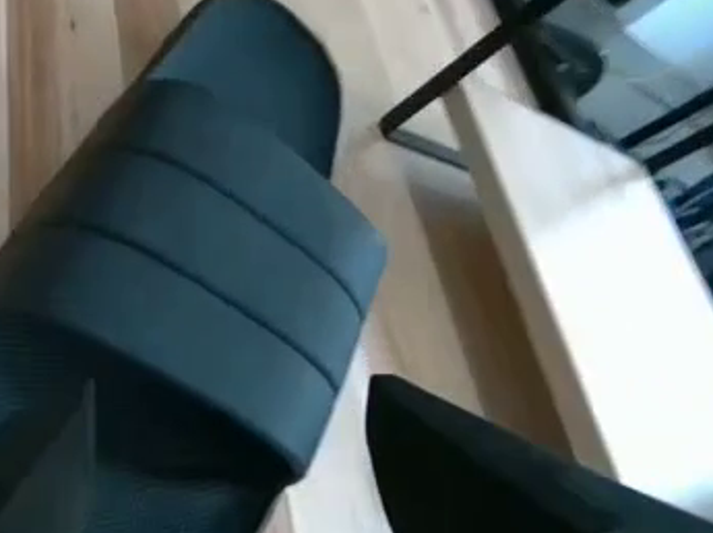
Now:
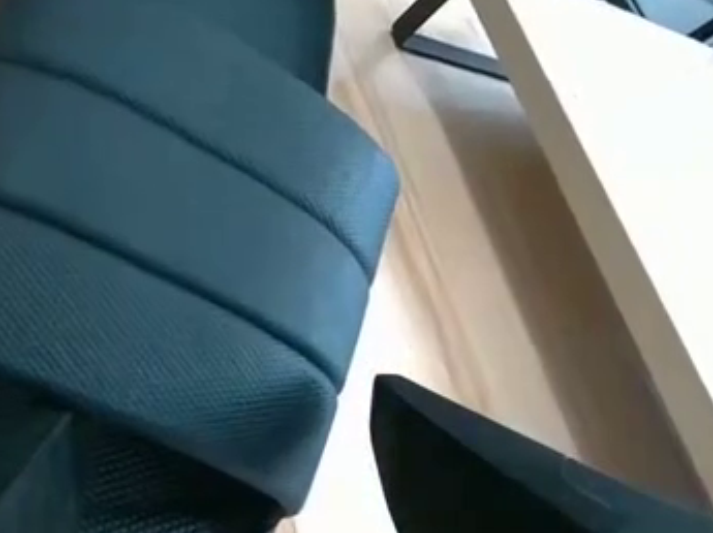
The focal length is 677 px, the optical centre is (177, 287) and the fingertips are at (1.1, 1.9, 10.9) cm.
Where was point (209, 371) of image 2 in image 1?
[262, 366]
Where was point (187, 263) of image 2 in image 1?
[252, 294]
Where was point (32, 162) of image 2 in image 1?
[152, 220]
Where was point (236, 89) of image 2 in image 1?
[282, 182]
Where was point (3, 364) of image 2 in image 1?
[137, 351]
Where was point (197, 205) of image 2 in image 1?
[259, 257]
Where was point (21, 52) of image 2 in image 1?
[146, 147]
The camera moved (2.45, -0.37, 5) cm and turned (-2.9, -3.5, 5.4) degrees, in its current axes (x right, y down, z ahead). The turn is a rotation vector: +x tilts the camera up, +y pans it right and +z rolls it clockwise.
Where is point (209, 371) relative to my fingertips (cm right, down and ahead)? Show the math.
Match in image 1: (262, 366)
Lens distortion: small
Without the rotation = (262, 366) rotated by (2.9, 3.5, -5.4) degrees = (309, 322)
Shift in x = 309 - 209 = 100 px
Pixels from centre = 309 - 177 = 132 px
Depth = (focal length * move right - pixels from centre * move ahead) / shift = (677 * 2.45 - 132 * 5) / 100 = (1658.65 - 660) / 100 = 998.65 / 100 = 10.0 cm
Right of the camera = (x - centre x) * depth / focal length = (209 - 177) * 10.0 / 677 = 0.5 cm
Down from the camera = (y - centre y) * depth / focal length = (371 - 287) * 10.0 / 677 = 1.2 cm
From the fingertips = (right, down, depth) - fingertips = (0.5, 1.2, 10.0) - (1.1, 1.9, 10.9) = (-0.6, -0.7, -0.9) cm
Between the fingers? yes
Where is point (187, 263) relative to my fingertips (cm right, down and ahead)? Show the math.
Match in image 1: (252, 294)
Lens distortion: small
Without the rotation = (252, 294) rotated by (2.9, 3.5, -5.4) degrees = (293, 251)
Shift in x = 293 - 187 = 106 px
Pixels from centre = 293 - 177 = 116 px
Depth = (focal length * move right - pixels from centre * move ahead) / shift = (677 * 2.45 - 116 * 5) / 106 = (1658.65 - 580) / 106 = 1078.65 / 106 = 10.2 cm
Right of the camera = (x - centre x) * depth / focal length = (187 - 177) * 10.2 / 677 = 0.2 cm
Down from the camera = (y - centre y) * depth / focal length = (263 - 287) * 10.2 / 677 = -0.4 cm
From the fingertips = (right, down, depth) - fingertips = (0.2, -0.4, 10.2) - (1.1, 1.9, 10.9) = (-0.9, -2.3, -0.7) cm
Between the fingers? no
